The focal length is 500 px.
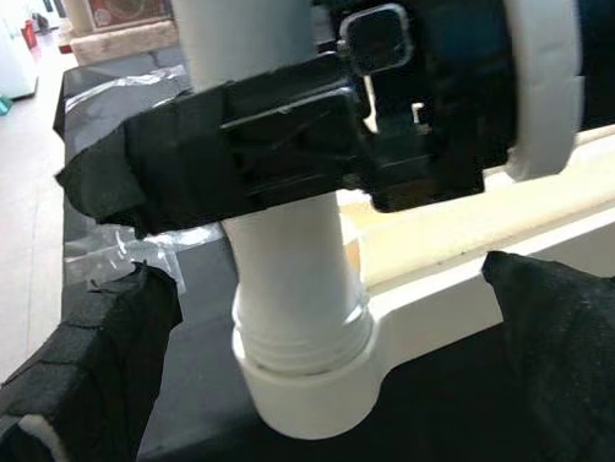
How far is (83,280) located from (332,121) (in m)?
0.277

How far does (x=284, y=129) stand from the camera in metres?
0.089

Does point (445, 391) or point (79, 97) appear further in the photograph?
point (79, 97)

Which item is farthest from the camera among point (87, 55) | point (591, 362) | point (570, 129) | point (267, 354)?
point (87, 55)

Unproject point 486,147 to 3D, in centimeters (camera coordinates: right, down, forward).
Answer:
(3.7, -1.7, 10.4)

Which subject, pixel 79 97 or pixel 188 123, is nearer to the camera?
pixel 188 123

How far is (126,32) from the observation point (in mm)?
1114

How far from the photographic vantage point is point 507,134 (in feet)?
0.338

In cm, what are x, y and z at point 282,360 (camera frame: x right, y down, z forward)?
(-0.9, 4.8, 18.4)

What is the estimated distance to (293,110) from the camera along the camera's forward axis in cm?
8.8

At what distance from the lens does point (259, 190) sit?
0.096m

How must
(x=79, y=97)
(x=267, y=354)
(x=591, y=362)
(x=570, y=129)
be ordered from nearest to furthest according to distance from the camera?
(x=591, y=362)
(x=570, y=129)
(x=267, y=354)
(x=79, y=97)

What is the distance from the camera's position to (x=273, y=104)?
89 mm

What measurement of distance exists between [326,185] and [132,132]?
39 millimetres

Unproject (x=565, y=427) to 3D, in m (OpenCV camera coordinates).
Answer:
(0.040, 0.031, 0.078)

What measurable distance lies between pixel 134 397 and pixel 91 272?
0.873ft

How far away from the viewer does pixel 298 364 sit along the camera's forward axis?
0.598 ft

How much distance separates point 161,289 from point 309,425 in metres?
0.126

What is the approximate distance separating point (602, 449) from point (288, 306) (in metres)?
0.112

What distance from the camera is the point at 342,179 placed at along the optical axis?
3.81 inches

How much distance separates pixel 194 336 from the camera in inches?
10.25

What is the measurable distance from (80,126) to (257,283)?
51.0 centimetres

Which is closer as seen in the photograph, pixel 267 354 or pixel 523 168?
pixel 523 168
